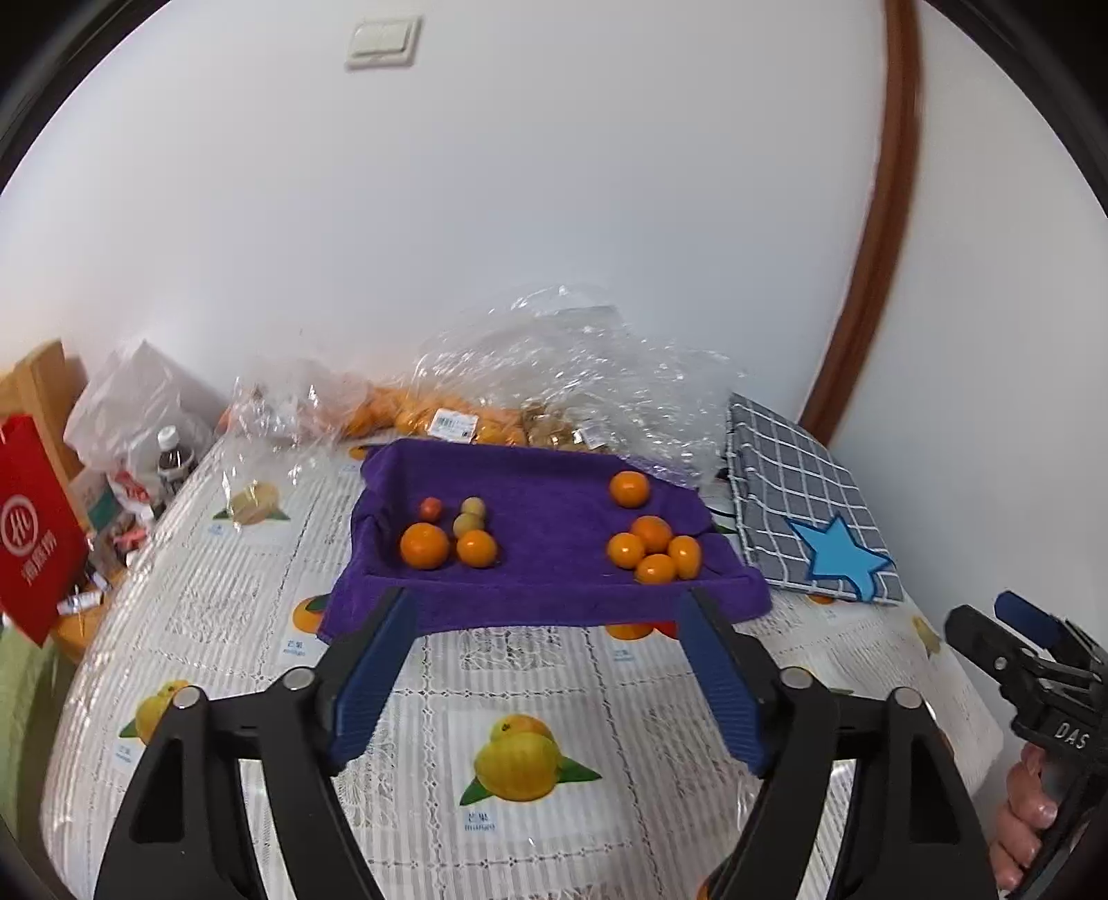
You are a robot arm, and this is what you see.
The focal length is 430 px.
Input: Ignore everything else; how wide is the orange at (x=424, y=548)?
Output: 4.1 centimetres.
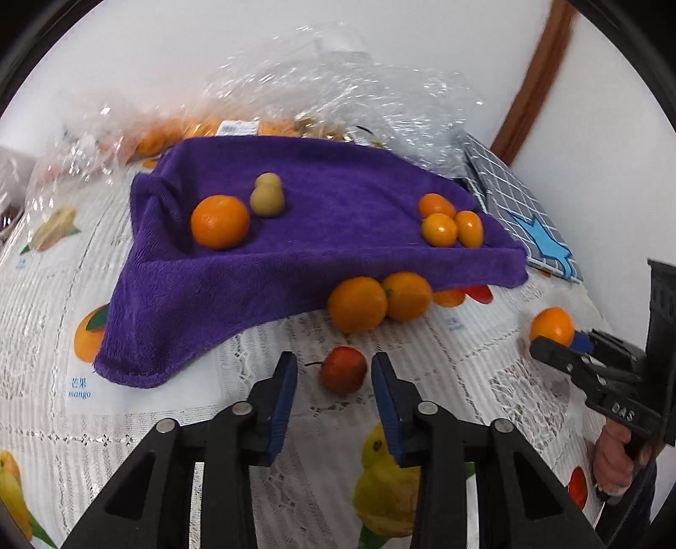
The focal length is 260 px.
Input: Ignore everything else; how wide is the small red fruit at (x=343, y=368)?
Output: 2.1 centimetres.
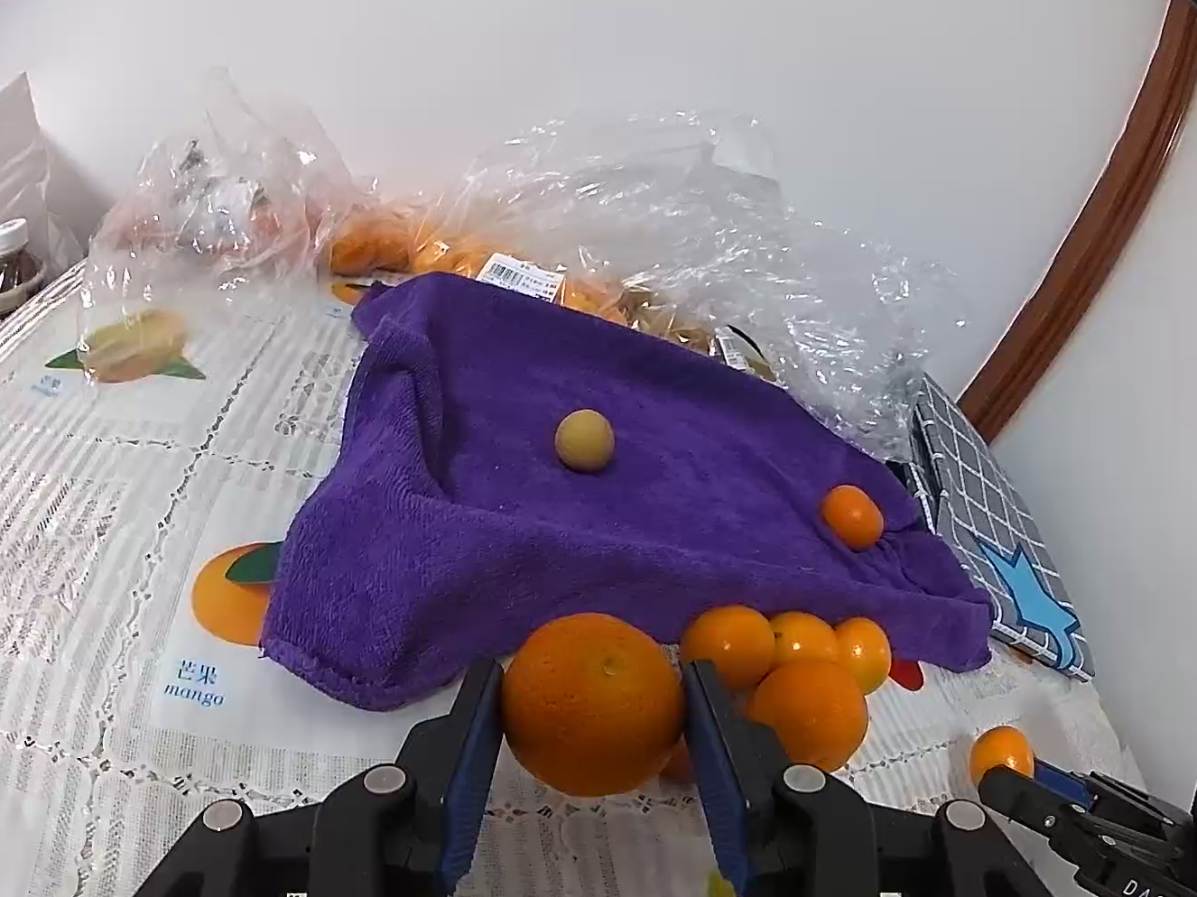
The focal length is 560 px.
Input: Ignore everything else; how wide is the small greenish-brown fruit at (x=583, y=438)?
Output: 2.6 centimetres.
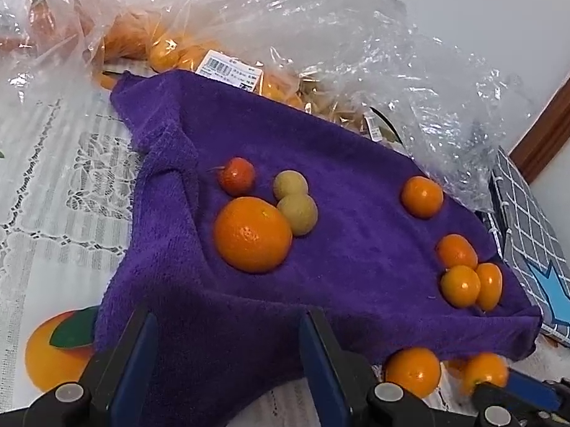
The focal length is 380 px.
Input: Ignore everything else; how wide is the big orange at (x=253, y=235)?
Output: 4.0 centimetres.
